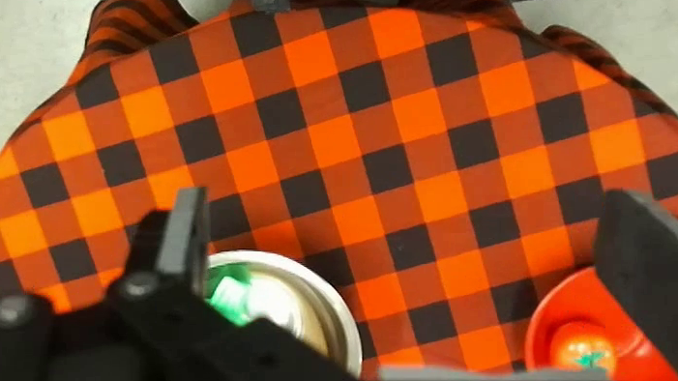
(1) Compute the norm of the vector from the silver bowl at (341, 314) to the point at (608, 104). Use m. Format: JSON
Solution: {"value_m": 0.303}
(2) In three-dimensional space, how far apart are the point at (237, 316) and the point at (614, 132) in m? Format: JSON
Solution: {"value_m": 0.383}
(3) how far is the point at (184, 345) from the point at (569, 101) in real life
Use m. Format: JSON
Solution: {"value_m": 0.612}
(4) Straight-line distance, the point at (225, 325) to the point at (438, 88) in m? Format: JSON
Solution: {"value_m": 0.569}
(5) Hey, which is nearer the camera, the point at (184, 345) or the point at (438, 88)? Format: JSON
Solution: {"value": "point at (184, 345)"}
